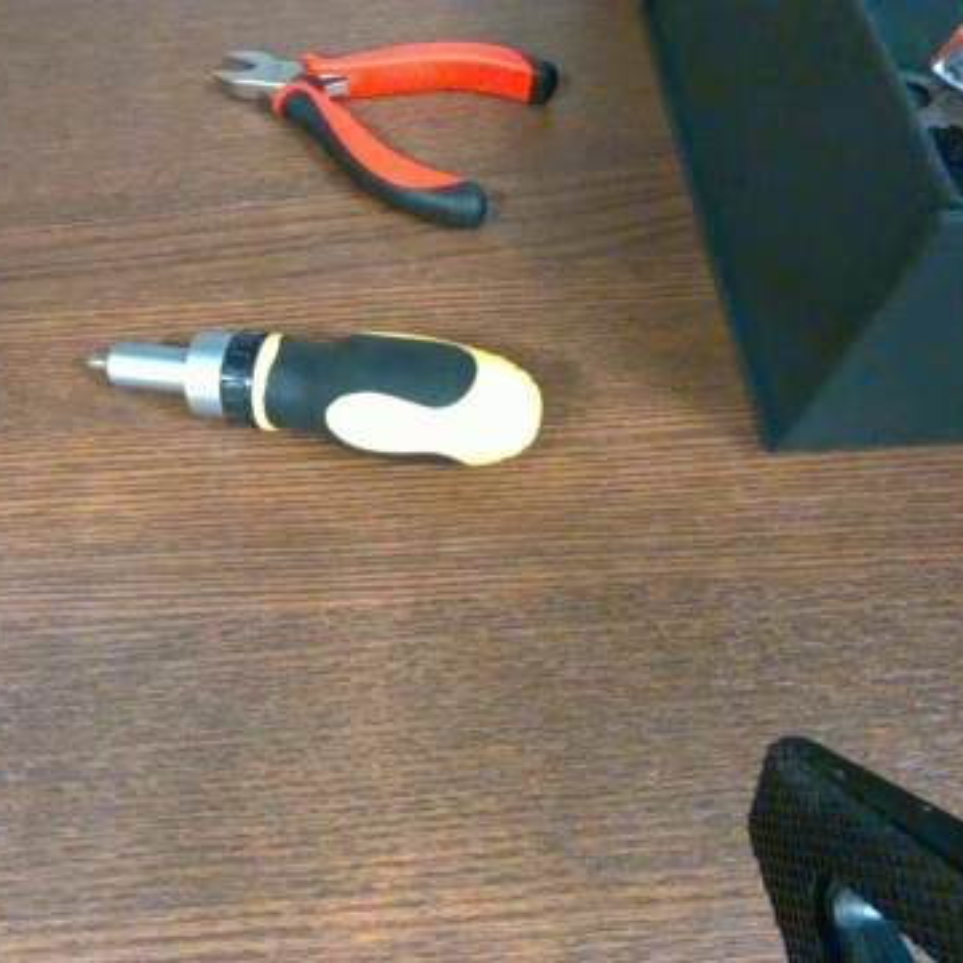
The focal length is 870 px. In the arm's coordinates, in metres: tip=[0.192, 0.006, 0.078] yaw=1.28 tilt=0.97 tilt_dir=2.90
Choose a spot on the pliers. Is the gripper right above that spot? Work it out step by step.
Pliers: at (413, 68)
Where the gripper would land: (378, 874)
Error right in the picture ~ 0.012 m
Error up in the picture ~ 0.238 m
Picture right, in the arm's axes = (cos(yaw), sin(yaw)) = (cos(1.28), sin(1.28)) = (0.287, 0.958)
Picture up, in the arm's axes = (-sin(yaw), cos(yaw)) = (-0.958, 0.287)
Move = error right * picture right + error up * picture up = 0.012 * (0.287, 0.958) + 0.238 * (-0.958, 0.287) = (-0.225, 0.080) m
New position = tip + move = (0.192, 0.006) + (-0.225, 0.080) = (-0.033, 0.086) m
Length of the move = sqrt((-0.225)**2 + 0.080**2) = 0.239 m
Lined up (within 0.02 m)? 0.239 >= 0.02, so no
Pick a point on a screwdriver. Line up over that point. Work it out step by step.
Screwdriver: at (407, 397)
Where the gripper would land: (378, 874)
Error right in the picture ~ 0.008 m
Error up in the picture ~ 0.096 m
Picture right, in the arm's axes = (cos(yaw), sin(yaw)) = (cos(1.28), sin(1.28)) = (0.287, 0.958)
Picture up, in the arm's axes = (-sin(yaw), cos(yaw)) = (-0.958, 0.287)
Move = error right * picture right + error up * picture up = 0.008 * (0.287, 0.958) + 0.096 * (-0.958, 0.287) = (-0.090, 0.035) m
New position = tip + move = (0.192, 0.006) + (-0.090, 0.035) = (0.102, 0.041) m
Length of the move = sqrt((-0.090)**2 + 0.035**2) = 0.097 m
Lined up to begin with (within 0.02 m)? 0.097 >= 0.02, so no
